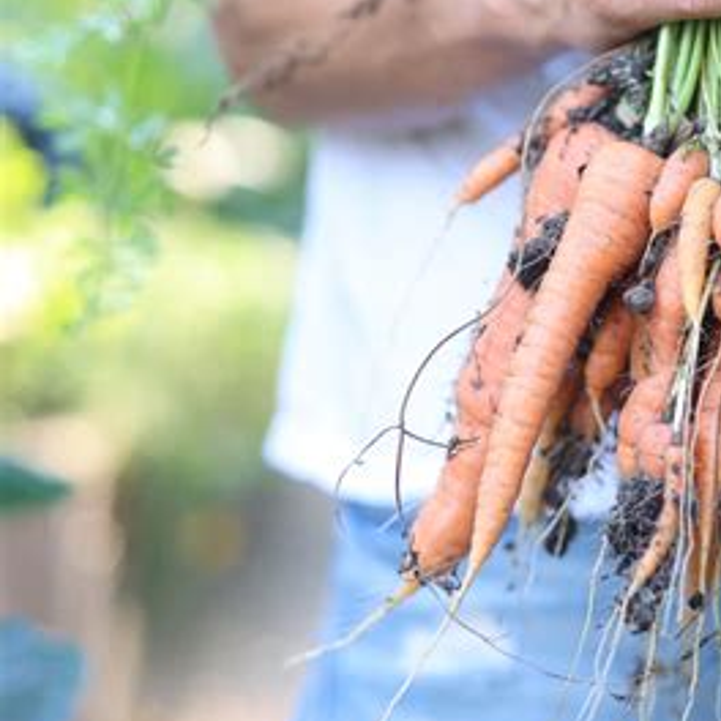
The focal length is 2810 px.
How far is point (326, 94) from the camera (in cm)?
99.1
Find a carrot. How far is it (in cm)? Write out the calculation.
Location: (561, 323)
Edge pixels: (468, 580), (632, 143)
Size in the image = √((632 - 468)² + (580 - 143)²) = 467 px
Real size ≈ 14.5 cm
Distance = focal length · real size / size in the image = 2810 · 14.5 / 467 = 87.2 cm
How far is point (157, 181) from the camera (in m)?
1.010
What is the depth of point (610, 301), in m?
0.898
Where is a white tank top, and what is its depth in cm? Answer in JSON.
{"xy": [449, 269], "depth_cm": 98.0}
